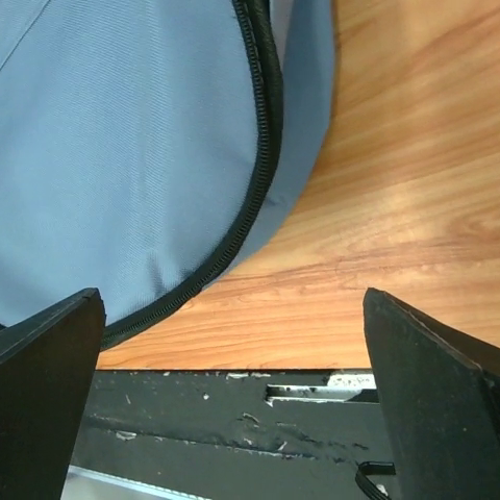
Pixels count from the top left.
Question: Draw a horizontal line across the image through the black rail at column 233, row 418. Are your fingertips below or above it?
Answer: Above

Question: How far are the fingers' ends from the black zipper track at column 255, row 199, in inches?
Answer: Roughly 2.1 inches

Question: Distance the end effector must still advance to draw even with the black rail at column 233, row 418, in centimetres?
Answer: Roughly 3.8 centimetres

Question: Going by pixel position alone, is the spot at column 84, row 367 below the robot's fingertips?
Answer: Yes

